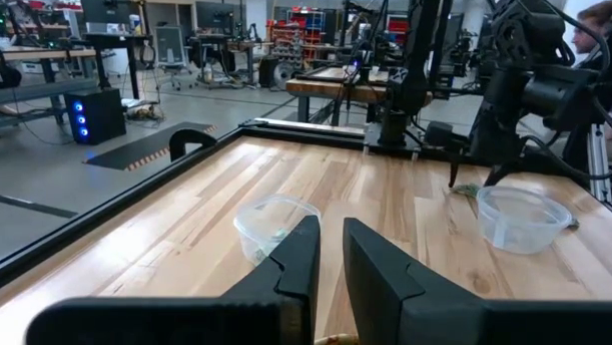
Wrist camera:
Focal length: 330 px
> As seen in the photo, which lies farther from the camera: point (475,143) or point (443,284)?
point (475,143)
> Depth to point (106,31), please. In centimetres, please. A rough figure will do. Number only.
344
> Tell me: point (40,167) or point (516,49), which is nearer the camera?
point (516,49)
